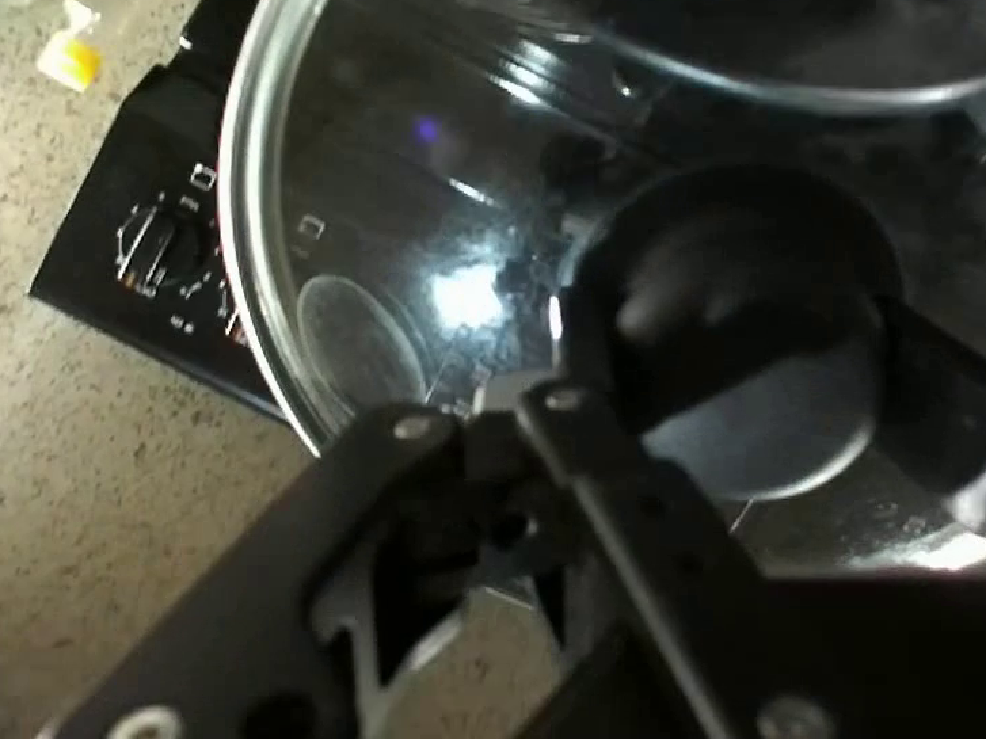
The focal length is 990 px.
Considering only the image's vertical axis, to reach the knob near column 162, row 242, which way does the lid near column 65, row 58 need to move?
down
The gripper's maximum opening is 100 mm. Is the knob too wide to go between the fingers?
no
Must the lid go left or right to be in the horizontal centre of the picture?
right
